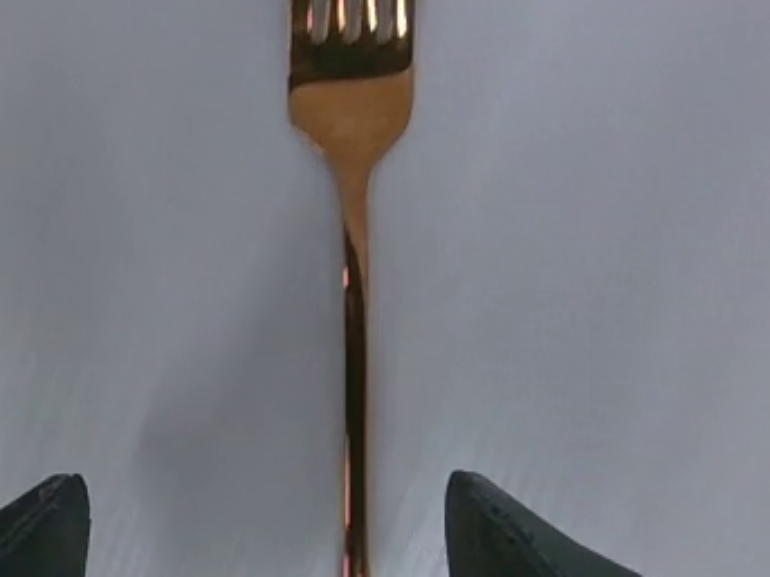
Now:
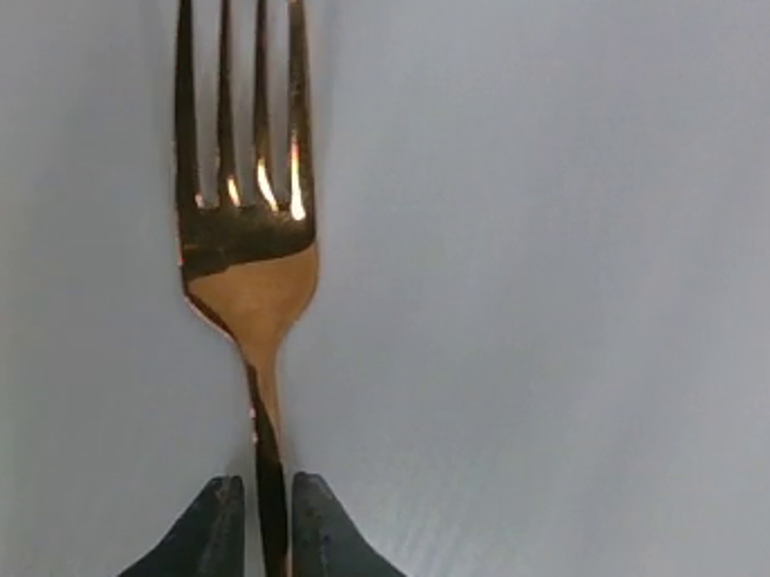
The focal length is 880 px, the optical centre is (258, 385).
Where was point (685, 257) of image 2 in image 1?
[564, 20]
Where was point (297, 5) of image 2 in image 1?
out of view
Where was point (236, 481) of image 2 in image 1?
on the gripper
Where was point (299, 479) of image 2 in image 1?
on the gripper
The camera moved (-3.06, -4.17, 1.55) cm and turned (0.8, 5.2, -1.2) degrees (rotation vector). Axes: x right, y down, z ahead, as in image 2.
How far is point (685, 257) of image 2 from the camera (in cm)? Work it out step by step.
In image 1: (564, 20)
Lens distortion: small
Without the rotation = (564, 20) rotated by (-0.8, -5.2, 1.2) degrees = (483, 49)
Disparity in y = 49 - 257 = -208 px
Pixels from centre = 49 - 385 = -336 px
Depth = (focal length * move down - pixels from centre * move ahead) / disparity = (880 * (-4.17) - (-336) * 1.55) / (-208) = (-3669.6 - (-520.8)) / (-208) = -3148.8 / (-208) = 15.1 cm
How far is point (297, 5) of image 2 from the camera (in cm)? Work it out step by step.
In image 1: out of view, so can't triangulate
Estimated depth ~ 13.5 cm
